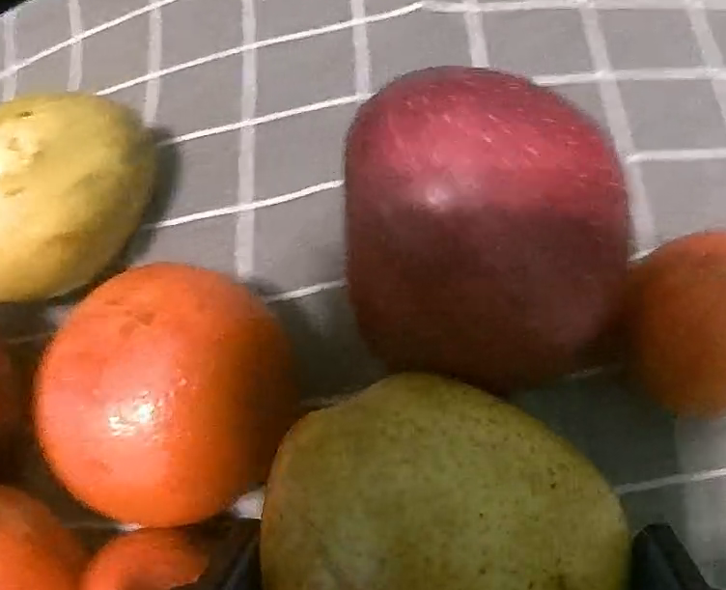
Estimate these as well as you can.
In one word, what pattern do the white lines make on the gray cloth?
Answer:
Grid
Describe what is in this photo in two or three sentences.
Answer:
Several fruits are spread out on a gray and white cloth, including a dark red one, a yellow one and some orange ones. A green fruit sits at the bottom edge, with dark gripper parts on either side of it.
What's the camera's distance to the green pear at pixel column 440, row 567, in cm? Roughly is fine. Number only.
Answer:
8
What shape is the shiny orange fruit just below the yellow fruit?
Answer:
It is round, like a ball.
